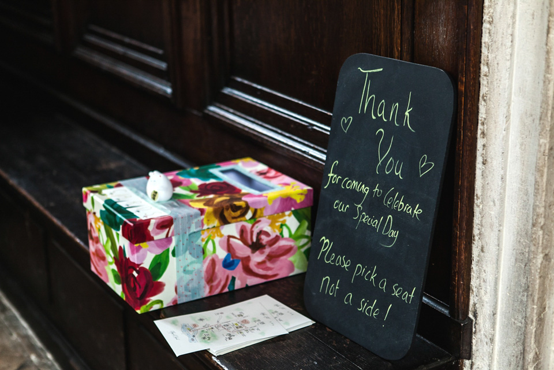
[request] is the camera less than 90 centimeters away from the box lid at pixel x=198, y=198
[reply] nope
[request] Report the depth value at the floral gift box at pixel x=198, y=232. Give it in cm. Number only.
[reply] 142
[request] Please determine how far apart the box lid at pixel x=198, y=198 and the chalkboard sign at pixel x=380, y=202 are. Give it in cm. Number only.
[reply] 29
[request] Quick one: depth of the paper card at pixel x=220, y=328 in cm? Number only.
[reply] 137
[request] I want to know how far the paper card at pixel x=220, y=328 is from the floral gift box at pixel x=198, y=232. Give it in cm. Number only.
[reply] 14
